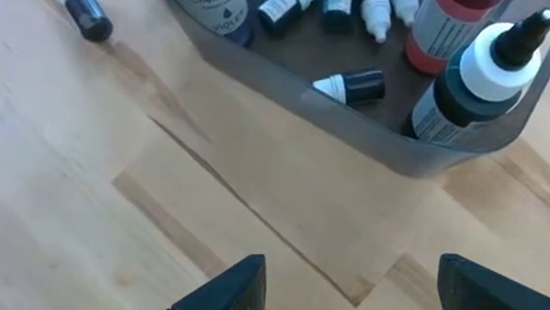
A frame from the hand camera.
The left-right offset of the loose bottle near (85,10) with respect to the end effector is 15.5 cm to the left.
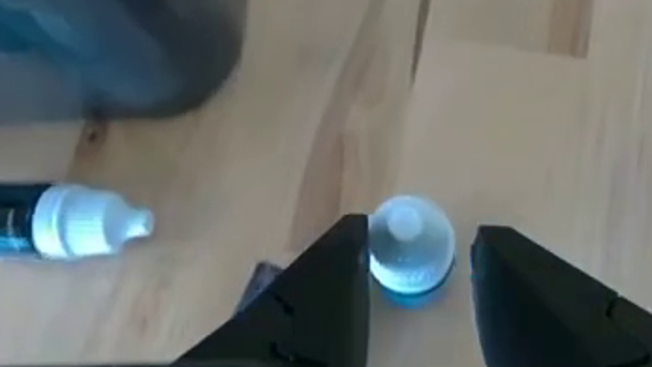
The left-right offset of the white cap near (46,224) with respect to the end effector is 8.2 cm to the left.
